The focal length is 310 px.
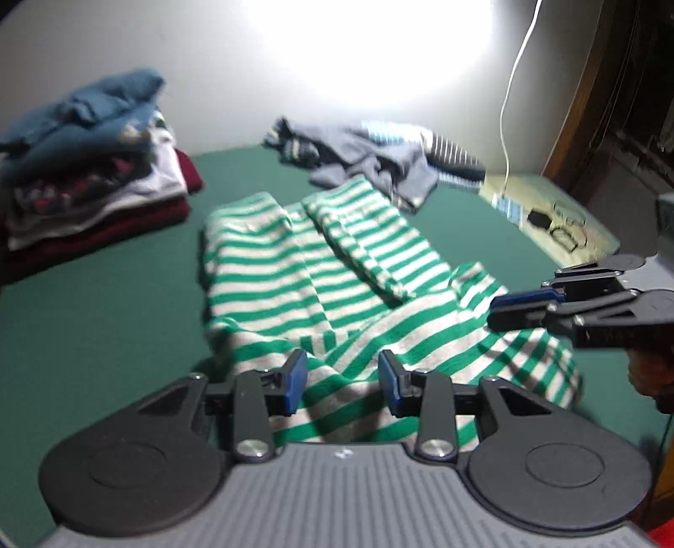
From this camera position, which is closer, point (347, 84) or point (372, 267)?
point (372, 267)

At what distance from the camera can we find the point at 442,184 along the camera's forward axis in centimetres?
52.3

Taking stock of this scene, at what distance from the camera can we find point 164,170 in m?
0.314

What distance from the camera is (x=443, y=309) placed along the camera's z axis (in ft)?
0.686

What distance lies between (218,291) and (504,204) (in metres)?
0.749

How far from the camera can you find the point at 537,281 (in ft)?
1.227

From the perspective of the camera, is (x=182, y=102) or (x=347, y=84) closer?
(x=182, y=102)

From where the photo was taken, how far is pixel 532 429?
0.195 feet

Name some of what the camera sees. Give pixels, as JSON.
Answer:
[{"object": "power strip", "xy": [510, 208]}]

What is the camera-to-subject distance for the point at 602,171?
1790 mm

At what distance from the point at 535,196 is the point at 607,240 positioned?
0.345m

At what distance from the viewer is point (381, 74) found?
55.5 cm

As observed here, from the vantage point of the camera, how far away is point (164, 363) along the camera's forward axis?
0.707 ft

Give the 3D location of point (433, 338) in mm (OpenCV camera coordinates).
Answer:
(57, 38, 198)

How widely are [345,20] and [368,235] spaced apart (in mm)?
437

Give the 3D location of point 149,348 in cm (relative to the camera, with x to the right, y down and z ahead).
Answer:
(-16.5, 5.7, 22.2)

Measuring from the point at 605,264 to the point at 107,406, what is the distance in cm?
41.9
